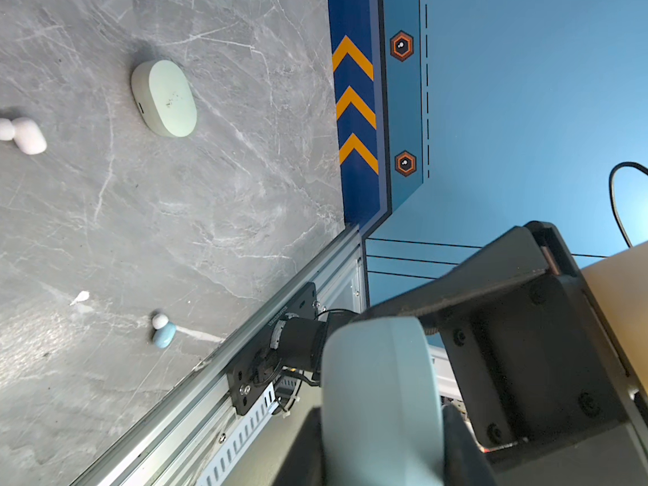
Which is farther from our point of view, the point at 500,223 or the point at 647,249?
the point at 500,223

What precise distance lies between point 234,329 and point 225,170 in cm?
17.3

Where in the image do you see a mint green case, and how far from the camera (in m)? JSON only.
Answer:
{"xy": [164, 98], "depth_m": 0.330}

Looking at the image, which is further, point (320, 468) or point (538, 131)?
point (538, 131)

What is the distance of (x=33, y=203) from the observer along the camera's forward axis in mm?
285

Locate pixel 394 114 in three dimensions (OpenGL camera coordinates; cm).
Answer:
(13.3, 22.6, -68.9)

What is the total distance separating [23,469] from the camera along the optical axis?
0.304 metres

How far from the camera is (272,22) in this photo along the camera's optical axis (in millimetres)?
484

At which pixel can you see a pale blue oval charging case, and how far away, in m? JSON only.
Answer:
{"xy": [382, 418], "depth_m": 0.082}

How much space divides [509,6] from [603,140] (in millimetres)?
256

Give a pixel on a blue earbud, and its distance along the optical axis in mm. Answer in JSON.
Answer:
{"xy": [162, 330], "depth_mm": 378}

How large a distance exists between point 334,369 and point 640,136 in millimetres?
693

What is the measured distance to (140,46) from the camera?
13.24 inches

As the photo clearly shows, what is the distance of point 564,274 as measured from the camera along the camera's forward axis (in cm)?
15.8

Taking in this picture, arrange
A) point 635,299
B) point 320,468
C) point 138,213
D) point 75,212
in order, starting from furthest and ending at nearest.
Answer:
point 138,213
point 75,212
point 635,299
point 320,468

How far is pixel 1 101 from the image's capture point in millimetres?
263

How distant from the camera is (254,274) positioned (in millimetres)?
505

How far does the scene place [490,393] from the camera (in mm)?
168

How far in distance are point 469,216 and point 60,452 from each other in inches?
24.57

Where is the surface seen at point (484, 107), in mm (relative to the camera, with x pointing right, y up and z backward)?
(279, 221, -618)
